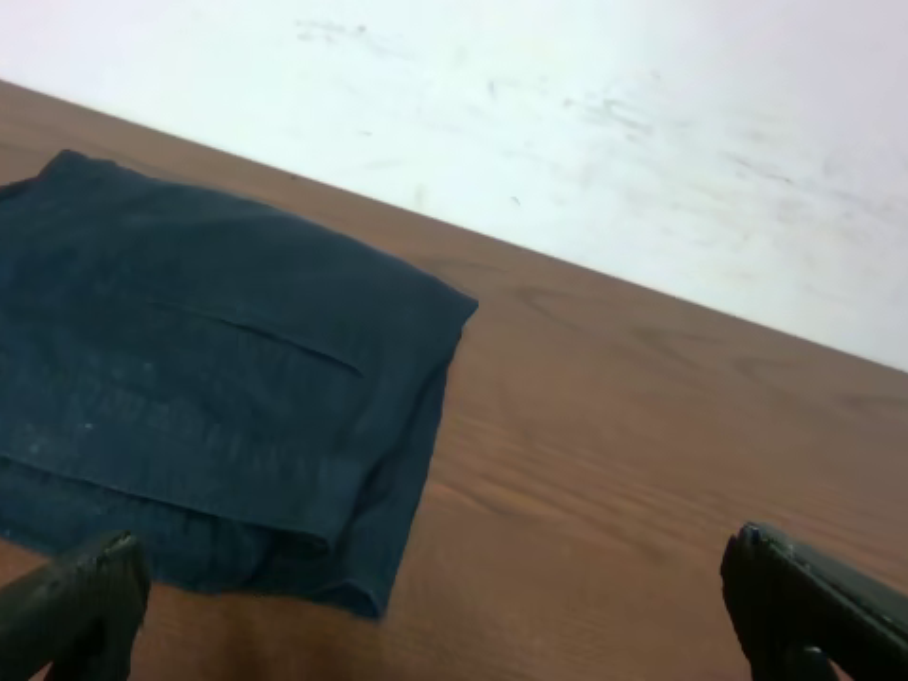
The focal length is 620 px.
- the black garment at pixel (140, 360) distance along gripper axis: 6.6 in
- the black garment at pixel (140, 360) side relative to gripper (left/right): left
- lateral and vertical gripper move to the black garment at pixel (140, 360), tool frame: 5.1 in left, then 2.1 in down
